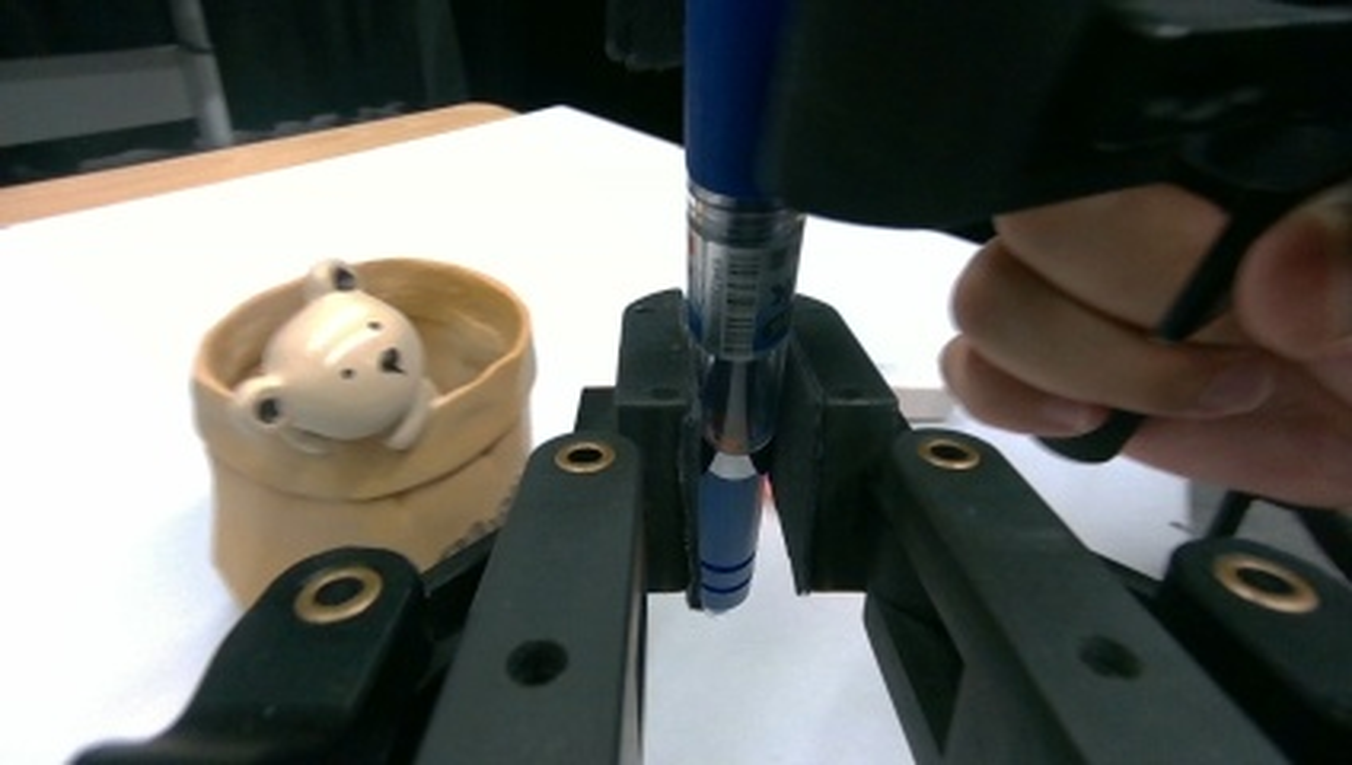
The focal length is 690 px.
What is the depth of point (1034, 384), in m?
0.13
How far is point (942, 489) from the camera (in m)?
0.07
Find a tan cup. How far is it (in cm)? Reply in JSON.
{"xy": [416, 502], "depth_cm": 15.2}
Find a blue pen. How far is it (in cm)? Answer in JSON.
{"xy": [744, 240], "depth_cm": 7.7}
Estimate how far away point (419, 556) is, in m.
0.16
